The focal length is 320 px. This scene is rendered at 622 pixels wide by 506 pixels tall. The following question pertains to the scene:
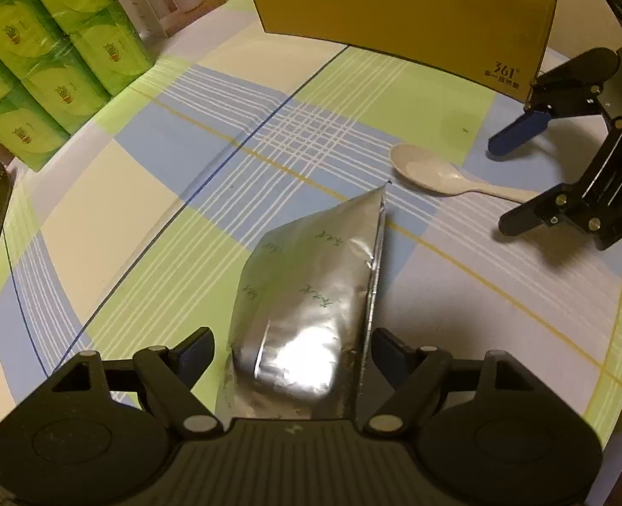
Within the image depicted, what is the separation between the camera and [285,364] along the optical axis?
126mm

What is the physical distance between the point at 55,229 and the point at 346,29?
0.396 metres

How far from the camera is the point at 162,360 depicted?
93mm

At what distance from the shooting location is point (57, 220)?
27.7 centimetres

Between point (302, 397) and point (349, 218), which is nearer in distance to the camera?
point (302, 397)

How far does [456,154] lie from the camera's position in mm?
228

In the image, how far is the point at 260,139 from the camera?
0.266 metres

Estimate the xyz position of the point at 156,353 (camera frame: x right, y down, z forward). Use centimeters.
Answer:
(-5.0, 3.3, 9.2)

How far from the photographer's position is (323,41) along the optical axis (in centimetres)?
32.0

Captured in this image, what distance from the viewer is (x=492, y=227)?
7.79 inches

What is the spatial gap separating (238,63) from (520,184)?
32.8 centimetres

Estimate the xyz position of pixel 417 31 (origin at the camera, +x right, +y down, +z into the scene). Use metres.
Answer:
(0.108, -0.217, 0.245)

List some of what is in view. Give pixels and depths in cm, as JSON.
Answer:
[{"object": "checked tablecloth", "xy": [138, 223], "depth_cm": 25.1}, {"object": "spoon", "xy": [427, 172], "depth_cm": 22.3}, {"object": "silver foil pouch", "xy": [312, 299], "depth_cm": 13.7}]

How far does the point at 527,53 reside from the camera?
0.189 meters

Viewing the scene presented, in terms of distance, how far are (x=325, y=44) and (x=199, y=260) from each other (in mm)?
286

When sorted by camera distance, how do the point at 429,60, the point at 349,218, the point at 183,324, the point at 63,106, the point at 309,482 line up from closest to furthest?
1. the point at 309,482
2. the point at 349,218
3. the point at 183,324
4. the point at 429,60
5. the point at 63,106

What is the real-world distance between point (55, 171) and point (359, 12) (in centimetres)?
42.5

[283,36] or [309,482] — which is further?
[283,36]
